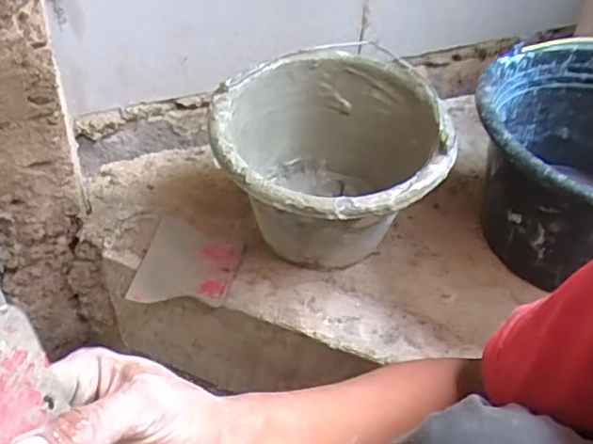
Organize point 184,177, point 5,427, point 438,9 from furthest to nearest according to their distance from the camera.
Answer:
point 438,9, point 184,177, point 5,427

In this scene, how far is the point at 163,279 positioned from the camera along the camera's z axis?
650 mm

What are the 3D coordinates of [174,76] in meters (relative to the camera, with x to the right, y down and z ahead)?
(-0.182, -0.218, 0.874)

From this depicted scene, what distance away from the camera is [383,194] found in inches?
21.16

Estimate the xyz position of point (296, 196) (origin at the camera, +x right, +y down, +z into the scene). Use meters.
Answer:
(0.000, -0.023, 0.529)

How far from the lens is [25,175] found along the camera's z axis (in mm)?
617

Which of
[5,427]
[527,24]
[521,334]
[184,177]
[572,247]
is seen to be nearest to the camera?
[5,427]

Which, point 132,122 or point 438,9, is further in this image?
point 438,9

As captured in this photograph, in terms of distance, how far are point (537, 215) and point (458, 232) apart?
0.436ft

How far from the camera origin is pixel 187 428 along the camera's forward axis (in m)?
0.280

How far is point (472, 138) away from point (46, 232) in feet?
1.932

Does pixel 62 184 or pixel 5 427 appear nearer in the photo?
pixel 5 427

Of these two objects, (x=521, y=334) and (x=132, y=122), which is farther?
(x=132, y=122)

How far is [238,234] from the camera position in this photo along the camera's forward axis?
0.707m

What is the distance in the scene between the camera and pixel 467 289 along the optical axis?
66.7cm

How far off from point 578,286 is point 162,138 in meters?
0.707

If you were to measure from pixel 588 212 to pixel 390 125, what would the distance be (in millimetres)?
243

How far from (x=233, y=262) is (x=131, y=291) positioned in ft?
0.386

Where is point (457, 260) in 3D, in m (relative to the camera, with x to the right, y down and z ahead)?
(0.193, 0.045, 0.697)

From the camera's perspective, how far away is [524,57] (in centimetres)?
68.4

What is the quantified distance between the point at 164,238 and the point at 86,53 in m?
0.315

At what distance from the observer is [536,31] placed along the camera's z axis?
114.9 cm

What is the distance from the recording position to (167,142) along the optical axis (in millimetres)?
939
